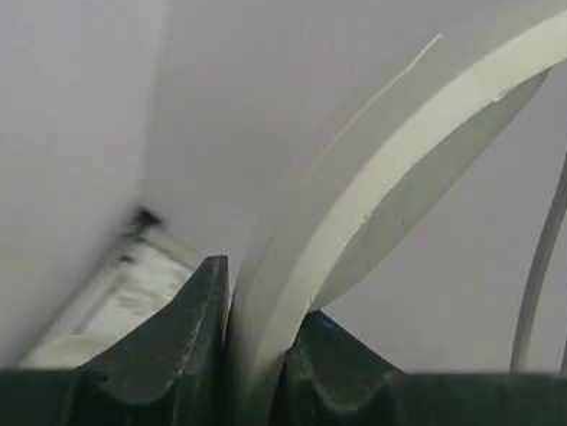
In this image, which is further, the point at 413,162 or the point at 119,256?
the point at 119,256

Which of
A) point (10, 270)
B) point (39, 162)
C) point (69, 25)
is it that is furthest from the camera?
point (10, 270)

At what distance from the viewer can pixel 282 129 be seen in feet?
1.53

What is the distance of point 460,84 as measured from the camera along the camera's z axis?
0.09 m

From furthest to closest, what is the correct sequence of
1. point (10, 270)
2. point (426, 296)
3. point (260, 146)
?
point (426, 296) → point (260, 146) → point (10, 270)

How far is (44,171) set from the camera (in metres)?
0.40

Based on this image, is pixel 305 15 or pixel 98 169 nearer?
pixel 305 15

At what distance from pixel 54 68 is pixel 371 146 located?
307mm

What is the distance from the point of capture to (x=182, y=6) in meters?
0.42

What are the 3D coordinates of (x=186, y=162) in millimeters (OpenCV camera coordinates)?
(-94, -49, 545)

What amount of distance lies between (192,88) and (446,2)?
220mm

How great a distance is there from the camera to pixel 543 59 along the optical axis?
0.283 ft

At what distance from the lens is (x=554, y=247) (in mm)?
434

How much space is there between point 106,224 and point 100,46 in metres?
0.25

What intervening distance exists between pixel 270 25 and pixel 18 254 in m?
0.26

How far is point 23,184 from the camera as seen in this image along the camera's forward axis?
0.38 m

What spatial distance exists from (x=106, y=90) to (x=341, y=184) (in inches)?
14.78

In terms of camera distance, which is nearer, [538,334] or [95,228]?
[538,334]

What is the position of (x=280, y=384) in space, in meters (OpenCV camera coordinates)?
(-0.001, 0.027, 0.089)

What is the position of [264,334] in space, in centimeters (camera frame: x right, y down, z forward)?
(-0.3, 1.9, 9.1)

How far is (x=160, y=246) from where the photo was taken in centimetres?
63.0

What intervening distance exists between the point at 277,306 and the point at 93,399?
0.179ft

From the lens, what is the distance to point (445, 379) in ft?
0.11
